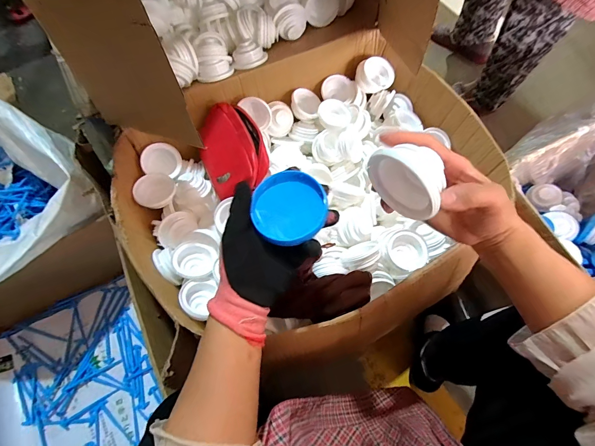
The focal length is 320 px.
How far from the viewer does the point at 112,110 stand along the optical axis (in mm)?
553

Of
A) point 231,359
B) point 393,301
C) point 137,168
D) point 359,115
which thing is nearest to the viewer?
point 231,359

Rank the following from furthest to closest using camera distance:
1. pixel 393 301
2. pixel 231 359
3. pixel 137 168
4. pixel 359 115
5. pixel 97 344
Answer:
pixel 97 344
pixel 359 115
pixel 137 168
pixel 393 301
pixel 231 359

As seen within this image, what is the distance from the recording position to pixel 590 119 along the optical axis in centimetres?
60.4

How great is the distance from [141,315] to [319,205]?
0.439 meters

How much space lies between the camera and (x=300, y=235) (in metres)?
0.323

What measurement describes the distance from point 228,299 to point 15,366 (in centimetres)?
79.7

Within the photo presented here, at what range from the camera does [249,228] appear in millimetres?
327

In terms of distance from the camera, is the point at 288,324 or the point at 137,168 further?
the point at 137,168

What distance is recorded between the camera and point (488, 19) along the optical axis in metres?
0.959

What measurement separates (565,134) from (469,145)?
6.97 inches

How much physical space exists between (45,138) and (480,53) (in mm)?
1266

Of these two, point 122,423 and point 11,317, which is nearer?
point 122,423

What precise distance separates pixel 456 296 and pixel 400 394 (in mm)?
279

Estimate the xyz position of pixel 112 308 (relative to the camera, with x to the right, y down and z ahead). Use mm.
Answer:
(-475, 221, 814)

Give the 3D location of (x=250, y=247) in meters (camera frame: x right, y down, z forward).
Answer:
(-0.048, 0.026, 0.325)

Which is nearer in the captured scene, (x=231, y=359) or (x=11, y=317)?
(x=231, y=359)

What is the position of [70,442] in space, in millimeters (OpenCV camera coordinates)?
(-500, 484, 696)

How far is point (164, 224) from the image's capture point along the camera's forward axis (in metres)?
0.558

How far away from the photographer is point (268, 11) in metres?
0.671

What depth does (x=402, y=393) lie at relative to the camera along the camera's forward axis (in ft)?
2.053

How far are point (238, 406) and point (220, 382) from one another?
1.15 inches

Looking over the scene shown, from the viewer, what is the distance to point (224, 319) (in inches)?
12.13
